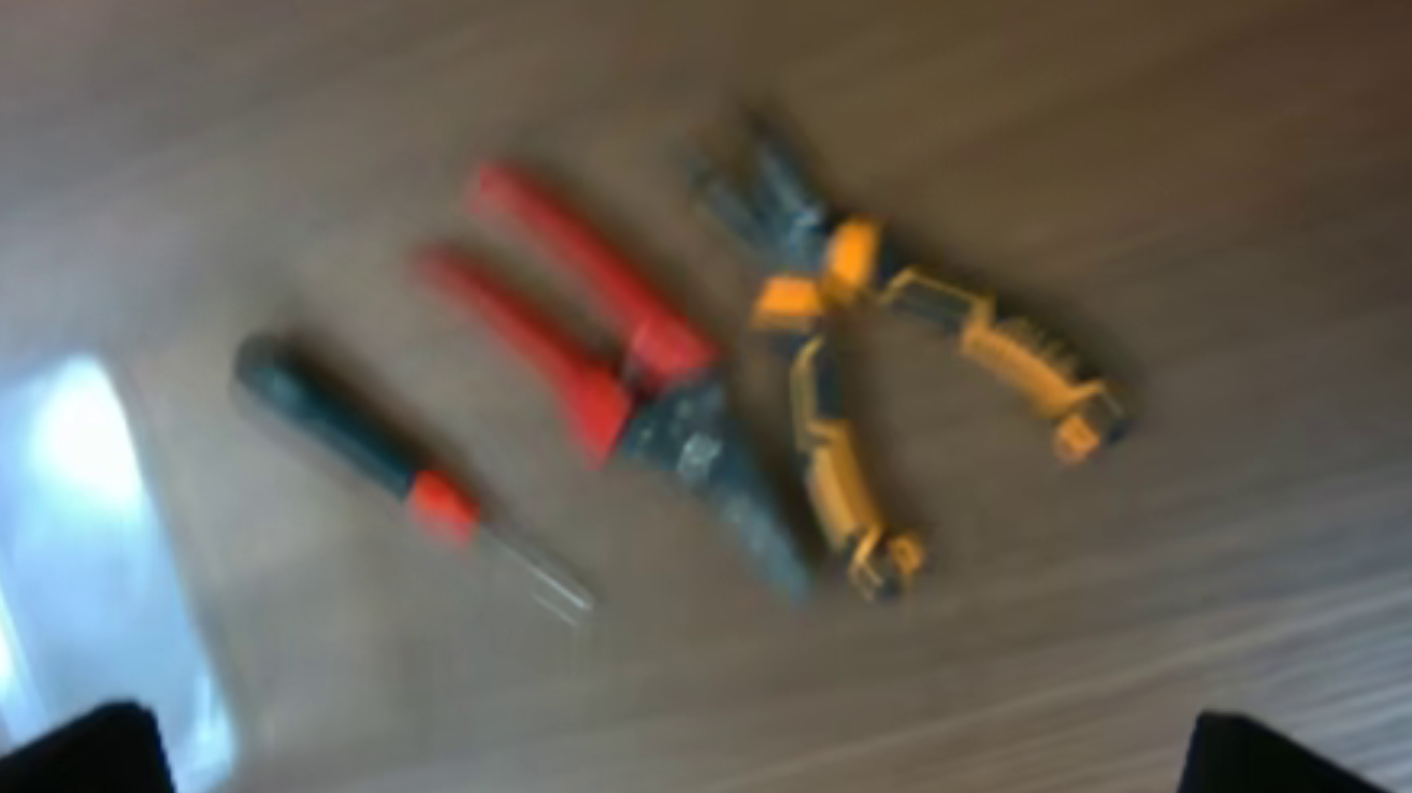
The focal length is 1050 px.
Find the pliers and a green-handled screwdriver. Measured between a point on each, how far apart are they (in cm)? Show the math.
Pliers: at (646, 407), depth ≈ 33.3 cm
Green-handled screwdriver: at (282, 375), depth ≈ 34.7 cm
Offset across the image ≈ 12.2 cm
Depth offset = 34.7 - 33.3 = 1.4 cm
Total distance = √(offset across the image² + depth offset²) = √(12.2² + 1.4²) = 12.3 cm
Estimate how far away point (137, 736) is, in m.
0.090
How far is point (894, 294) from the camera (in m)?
0.317
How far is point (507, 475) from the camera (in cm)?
35.4
